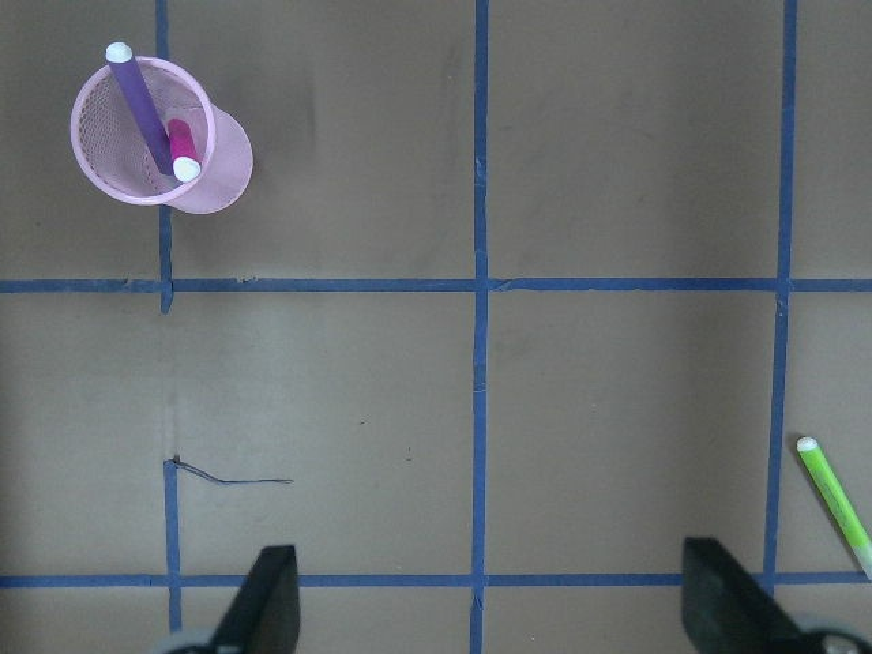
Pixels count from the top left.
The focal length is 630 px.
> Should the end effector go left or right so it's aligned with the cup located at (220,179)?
left
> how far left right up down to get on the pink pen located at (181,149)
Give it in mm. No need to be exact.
left: 180 millimeters and up: 145 millimeters
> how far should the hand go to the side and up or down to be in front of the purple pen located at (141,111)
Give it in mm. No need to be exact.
left: 193 millimeters and up: 163 millimeters
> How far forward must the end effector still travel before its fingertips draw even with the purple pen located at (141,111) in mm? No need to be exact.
241 millimeters
